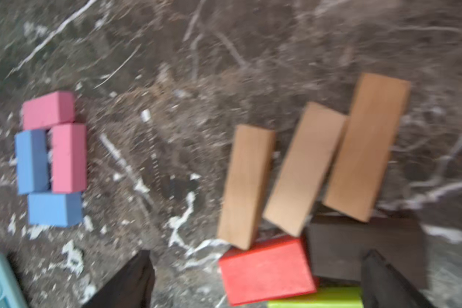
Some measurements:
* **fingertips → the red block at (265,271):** 7 centimetres
